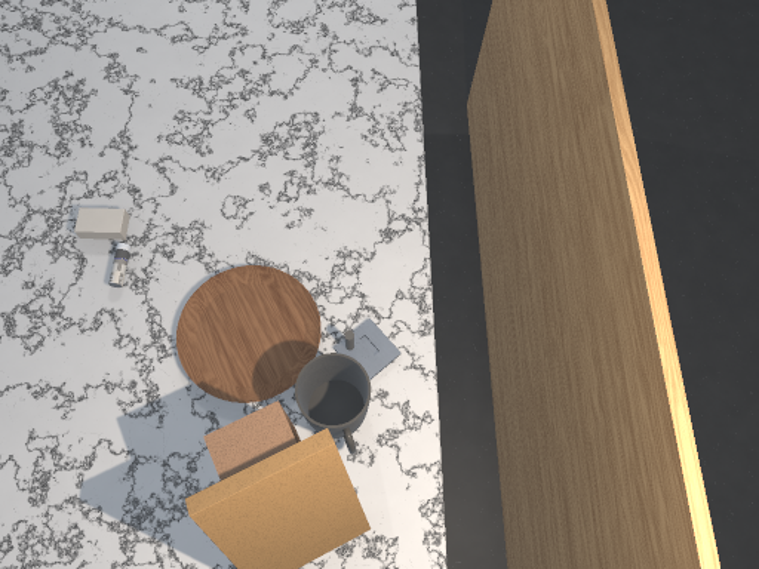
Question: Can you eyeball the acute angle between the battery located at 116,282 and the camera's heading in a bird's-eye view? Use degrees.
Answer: Approximately 2 degrees

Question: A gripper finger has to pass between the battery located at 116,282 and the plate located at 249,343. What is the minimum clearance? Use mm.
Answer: Approximately 110 millimeters

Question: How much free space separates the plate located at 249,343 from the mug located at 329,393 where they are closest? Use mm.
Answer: Approximately 22 millimeters

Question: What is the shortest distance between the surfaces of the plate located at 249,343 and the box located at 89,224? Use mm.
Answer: Approximately 160 millimeters

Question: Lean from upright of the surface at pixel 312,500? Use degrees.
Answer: Approximately 24 degrees

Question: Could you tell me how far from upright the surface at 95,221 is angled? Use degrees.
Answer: Approximately 90 degrees

